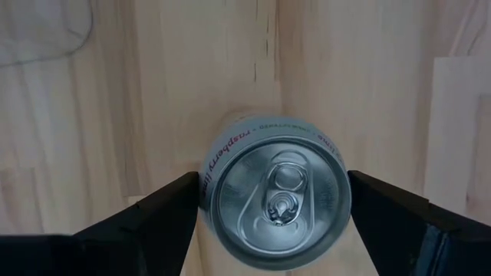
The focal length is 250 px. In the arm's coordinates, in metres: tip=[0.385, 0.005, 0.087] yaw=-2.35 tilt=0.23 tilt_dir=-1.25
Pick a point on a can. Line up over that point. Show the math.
Can: at (275, 192)
Spot straight below the gripper: (269, 183)
Error right in the image ~ 0.003 m
Error up in the image ~ -0.004 m
Image right, in the arm's axes = (cos(yaw), sin(yaw)) = (cos(-2.35), sin(-2.35)) = (-0.703, -0.711)
Image up, in the arm's axes = (-sin(yaw), cos(yaw)) = (0.711, -0.703)
Move = error right * image right + error up * image up = 0.003 * (-0.703, -0.711) + (-0.004) * (0.711, -0.703) = (-0.005, 0.001) m
Target = tip + move = (0.385, 0.005) + (-0.005, 0.001) = (0.380, 0.006) m
Distance to move = sqrt((-0.005)**2 + 0.001**2) = 0.005 m
Already lined up (within 0.02 m)? 0.005 < 0.02, so yes
